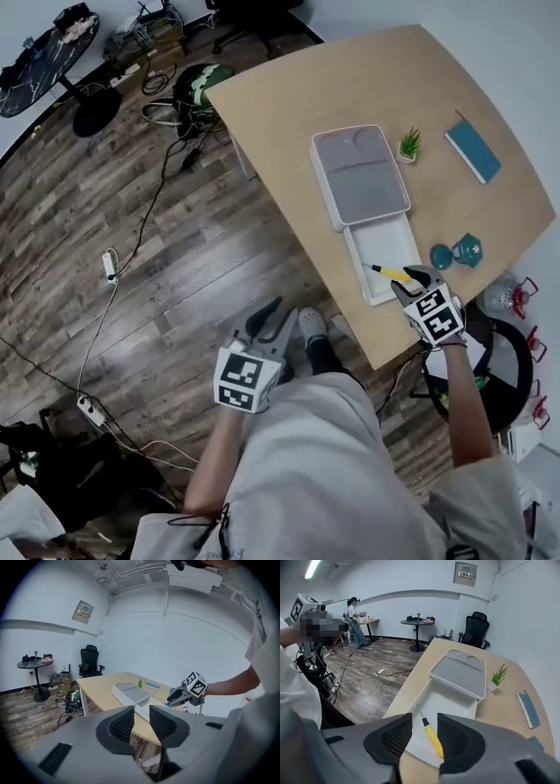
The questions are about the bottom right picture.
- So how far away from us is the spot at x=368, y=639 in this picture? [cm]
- 277.5 centimetres
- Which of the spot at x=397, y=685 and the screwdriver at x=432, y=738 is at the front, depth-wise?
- the screwdriver at x=432, y=738
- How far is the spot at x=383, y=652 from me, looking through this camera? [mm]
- 2034 millimetres
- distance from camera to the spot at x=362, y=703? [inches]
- 39.0 inches
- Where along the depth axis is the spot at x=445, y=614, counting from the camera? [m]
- 1.713 metres
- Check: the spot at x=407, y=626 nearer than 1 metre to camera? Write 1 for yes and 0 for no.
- 0
